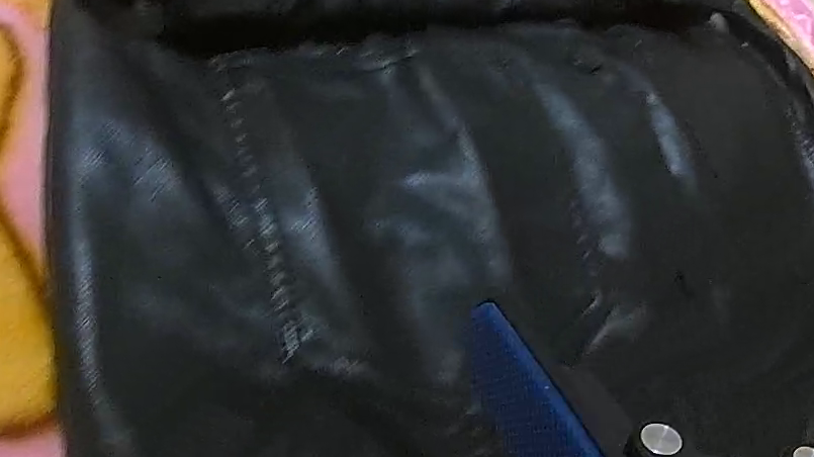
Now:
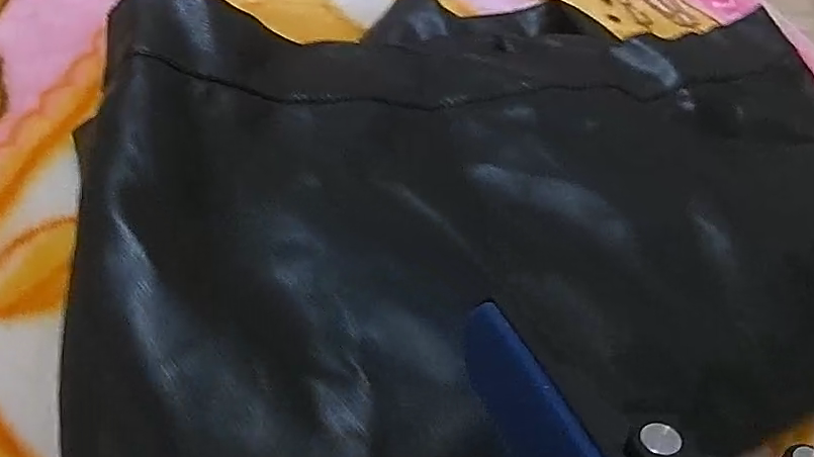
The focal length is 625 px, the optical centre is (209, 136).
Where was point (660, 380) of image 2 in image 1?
out of view
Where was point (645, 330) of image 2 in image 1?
out of view
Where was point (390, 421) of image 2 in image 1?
out of view
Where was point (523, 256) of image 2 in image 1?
out of view
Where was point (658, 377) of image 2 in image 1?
out of view
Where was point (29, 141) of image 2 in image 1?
out of view
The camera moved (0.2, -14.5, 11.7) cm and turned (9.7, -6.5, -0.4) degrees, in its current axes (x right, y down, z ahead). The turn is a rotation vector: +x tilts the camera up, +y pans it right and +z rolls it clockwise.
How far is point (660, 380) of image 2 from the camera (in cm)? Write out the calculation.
Same point in image 1: out of view, so can't triangulate
Depth by eye ≈ 16.3 cm
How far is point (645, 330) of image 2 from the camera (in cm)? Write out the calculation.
Same point in image 1: out of view, so can't triangulate
Depth by eye ≈ 18.2 cm
